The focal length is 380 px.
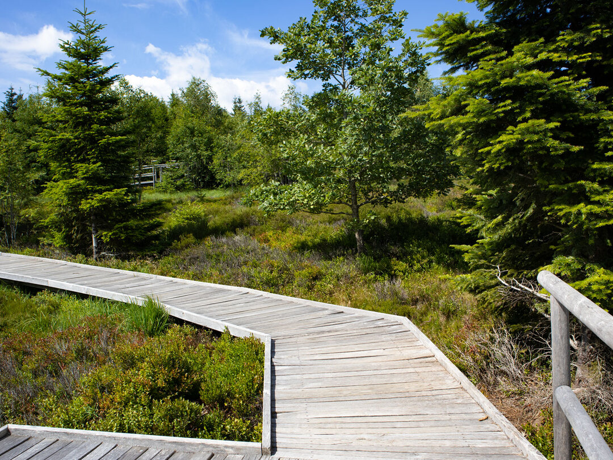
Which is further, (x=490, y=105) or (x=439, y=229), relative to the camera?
(x=439, y=229)

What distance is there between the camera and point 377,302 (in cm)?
745

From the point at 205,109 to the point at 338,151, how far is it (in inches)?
1578

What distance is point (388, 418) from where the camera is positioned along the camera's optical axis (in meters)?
3.54

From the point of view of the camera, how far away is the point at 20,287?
10258 millimetres

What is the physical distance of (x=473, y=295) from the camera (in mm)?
6606

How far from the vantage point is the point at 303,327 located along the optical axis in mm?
5988

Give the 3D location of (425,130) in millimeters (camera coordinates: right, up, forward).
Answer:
(2891, 2401, 9149)

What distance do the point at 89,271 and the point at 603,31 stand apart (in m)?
11.5

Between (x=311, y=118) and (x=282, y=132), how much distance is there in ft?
3.29

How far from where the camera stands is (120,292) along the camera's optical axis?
26.7ft

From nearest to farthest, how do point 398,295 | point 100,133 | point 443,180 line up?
point 398,295
point 443,180
point 100,133

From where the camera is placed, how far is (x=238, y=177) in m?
22.0

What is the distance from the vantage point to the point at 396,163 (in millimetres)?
9025

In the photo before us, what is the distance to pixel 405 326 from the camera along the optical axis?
5.71 meters

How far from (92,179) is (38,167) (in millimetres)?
3227

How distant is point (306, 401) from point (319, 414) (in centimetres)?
28

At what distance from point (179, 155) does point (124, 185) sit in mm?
17263

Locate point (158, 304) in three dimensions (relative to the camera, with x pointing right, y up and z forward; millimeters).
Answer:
(-2602, -1314, 6857)

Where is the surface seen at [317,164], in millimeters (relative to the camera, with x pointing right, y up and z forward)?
(279, 1577, 9192)

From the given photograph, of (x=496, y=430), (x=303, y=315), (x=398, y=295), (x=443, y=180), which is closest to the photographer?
(x=496, y=430)

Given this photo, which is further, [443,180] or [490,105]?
[443,180]

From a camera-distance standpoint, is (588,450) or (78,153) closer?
(588,450)
